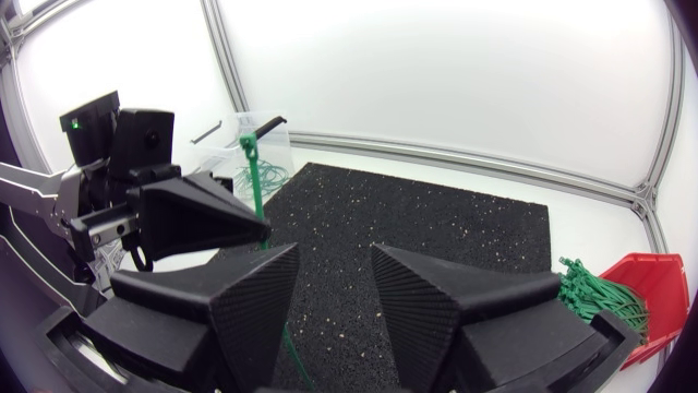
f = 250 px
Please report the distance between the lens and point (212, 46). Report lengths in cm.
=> The depth is 69.5 cm.
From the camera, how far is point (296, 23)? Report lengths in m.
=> Maybe 0.565 m.
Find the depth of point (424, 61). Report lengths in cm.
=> Around 47.7 cm.
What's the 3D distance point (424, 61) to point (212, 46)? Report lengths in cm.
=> Roughly 70.7 cm in a straight line.
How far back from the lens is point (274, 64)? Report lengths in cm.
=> It's about 69.3 cm away.
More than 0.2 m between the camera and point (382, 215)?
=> Yes.
